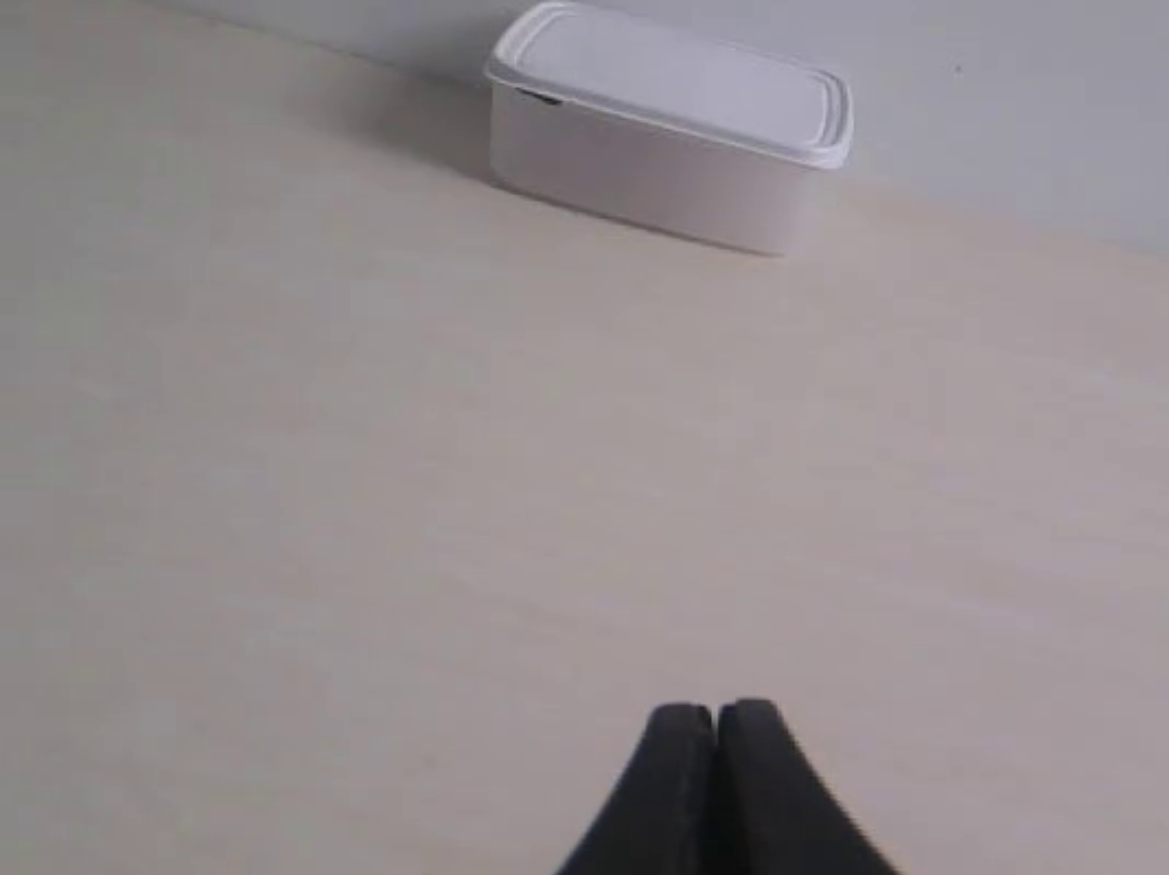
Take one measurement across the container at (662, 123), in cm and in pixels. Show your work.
True span: about 16.8 cm
Edges: (488, 81), (821, 173)
Apparent span = sqrt((821 - 488)^2 + (173 - 81)^2) = 345 px
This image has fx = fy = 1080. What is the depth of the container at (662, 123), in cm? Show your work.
Distance from the camera = focal length * true span / apparent span = 1080 * 16.8 / 345 = 52.6 cm
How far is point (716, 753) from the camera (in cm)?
10.3
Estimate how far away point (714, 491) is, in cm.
41.2
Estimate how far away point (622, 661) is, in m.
0.338
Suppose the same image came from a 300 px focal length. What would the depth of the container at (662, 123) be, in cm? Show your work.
Distance from the camera = focal length * true span / apparent span = 300 * 16.8 / 345 = 14.6 cm
